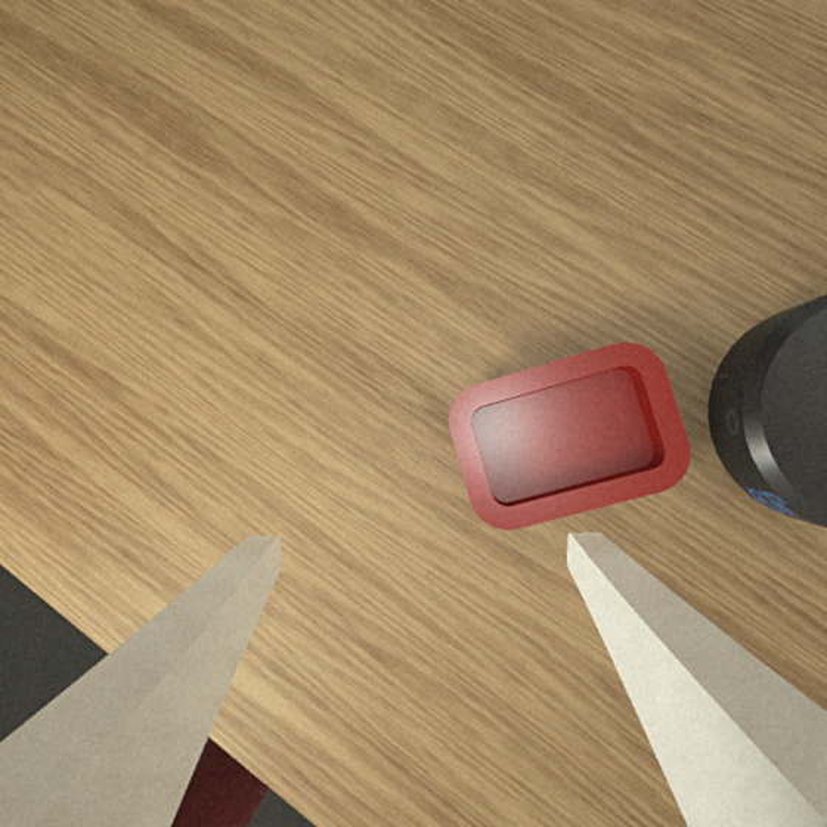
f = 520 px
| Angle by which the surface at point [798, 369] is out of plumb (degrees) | 90 |
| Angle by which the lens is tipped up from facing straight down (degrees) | 7 |
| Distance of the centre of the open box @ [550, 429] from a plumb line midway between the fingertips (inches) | 2.1 |
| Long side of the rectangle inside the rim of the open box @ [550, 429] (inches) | 2.6 |
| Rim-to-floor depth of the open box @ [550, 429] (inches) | 0.5 |
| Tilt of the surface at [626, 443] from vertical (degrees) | 90 |
